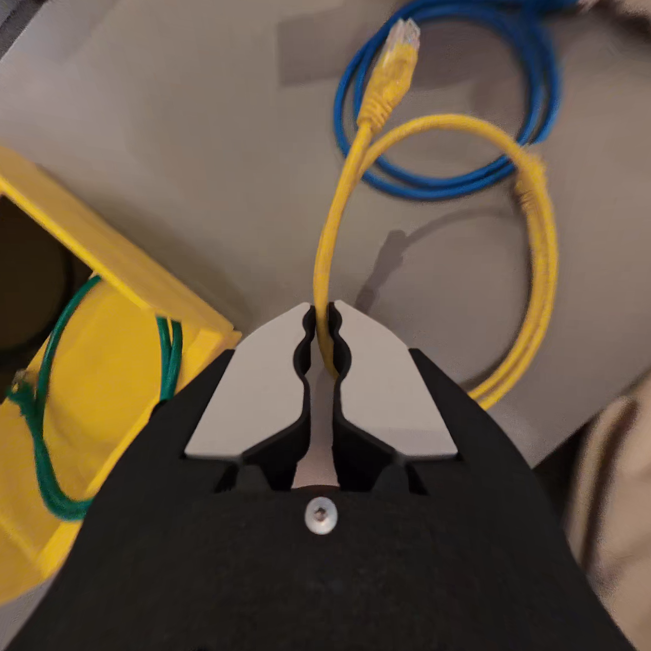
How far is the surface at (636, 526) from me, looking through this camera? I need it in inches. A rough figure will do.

7 inches

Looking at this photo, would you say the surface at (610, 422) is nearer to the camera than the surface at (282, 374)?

no

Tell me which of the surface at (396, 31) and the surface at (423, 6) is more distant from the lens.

the surface at (423, 6)

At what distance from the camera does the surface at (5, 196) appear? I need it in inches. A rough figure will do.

9 inches

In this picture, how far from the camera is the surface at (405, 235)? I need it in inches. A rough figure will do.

8 inches

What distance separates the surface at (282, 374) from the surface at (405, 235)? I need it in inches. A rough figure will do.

6 inches

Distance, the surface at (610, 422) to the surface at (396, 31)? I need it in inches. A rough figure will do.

11 inches

